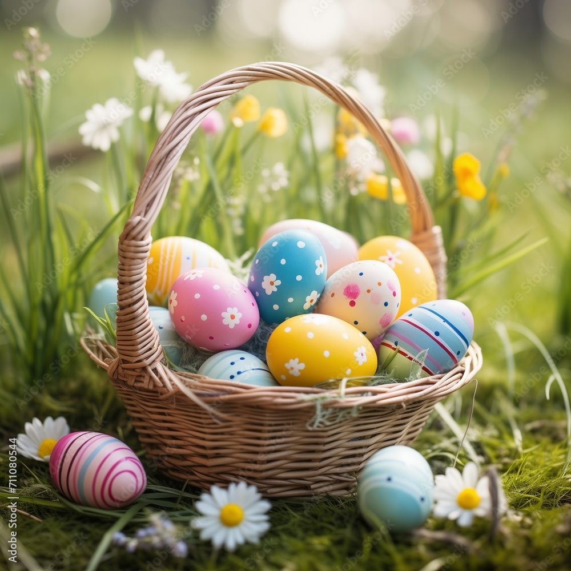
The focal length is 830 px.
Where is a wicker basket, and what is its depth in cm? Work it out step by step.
Pixel: (242, 411)
Edge pixels: (212, 79), (284, 494)
Size in pixels = √((284 − 212)² + (494 − 79)²) = 421 px
Real size ≈ 21.3 cm
Distance from the camera = focal length × real size / size in pixels = 830 × 21.3 / 421 = 42.0 cm
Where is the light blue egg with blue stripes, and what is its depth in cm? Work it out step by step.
Pixel: (426, 339)
Edge pixels: (380, 368), (471, 314)
Size in pixels = √((471 − 380)² + (368 − 314)²) = 106 px
Real size ≈ 5.7 cm
Distance from the camera = focal length × real size / size in pixels = 830 × 5.7 / 106 = 44.6 cm
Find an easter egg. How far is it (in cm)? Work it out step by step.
Pixel: (318, 351)
Edge pixels: (266, 350), (375, 353)
Size in pixels = √((375 − 266)² + (353 − 350)²) = 109 px
Real size ≈ 5.6 cm
Distance from the camera = focal length × real size / size in pixels = 830 × 5.6 / 109 = 42.6 cm
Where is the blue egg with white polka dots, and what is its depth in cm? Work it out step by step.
Pixel: (288, 275)
Edge pixels: (268, 323), (306, 230)
Size in pixels = √((306 − 268)² + (323 − 230)²) = 100 px
Real size ≈ 5.5 cm
Distance from the camera = focal length × real size / size in pixels = 830 × 5.5 / 100 = 45.6 cm
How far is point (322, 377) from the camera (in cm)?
42.5
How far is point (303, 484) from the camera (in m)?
0.430
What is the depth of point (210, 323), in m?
0.441
